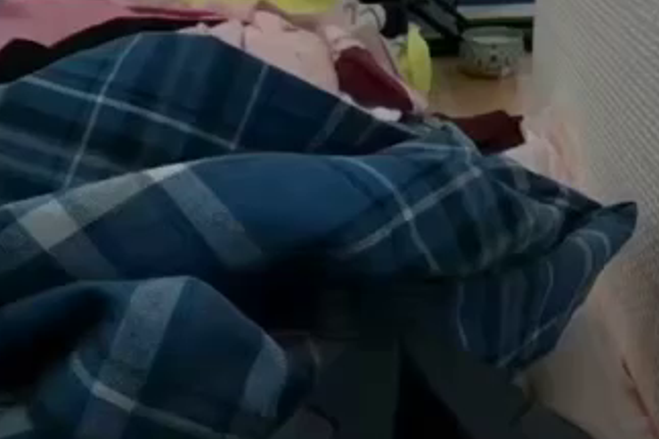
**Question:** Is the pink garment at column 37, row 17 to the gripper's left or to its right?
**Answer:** left

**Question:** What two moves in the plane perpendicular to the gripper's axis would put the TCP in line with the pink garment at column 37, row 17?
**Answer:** 18.2 cm to the left, then 3.9 cm up

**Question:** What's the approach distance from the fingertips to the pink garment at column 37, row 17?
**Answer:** approximately 30.7 cm

